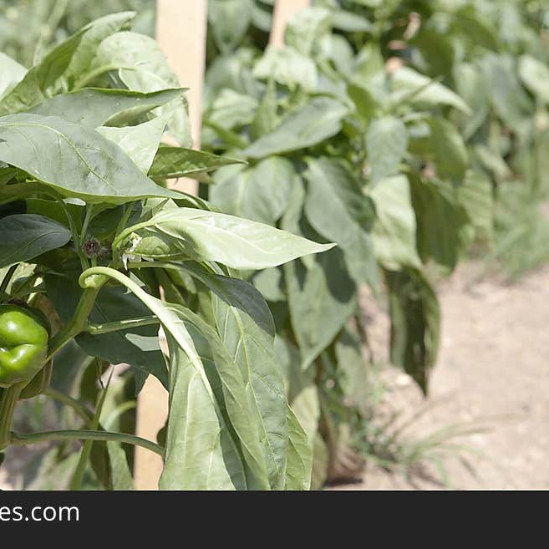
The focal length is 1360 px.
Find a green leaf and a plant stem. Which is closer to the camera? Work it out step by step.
Green leaf: at (25, 151), depth ~ 74.7 cm
Plant stem: at (87, 437), depth ~ 88.9 cm
Compare the depths: 74.7 < 88.9
Closer to the camera: green leaf
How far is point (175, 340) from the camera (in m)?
0.768
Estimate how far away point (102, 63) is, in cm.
103.2
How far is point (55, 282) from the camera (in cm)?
85.6
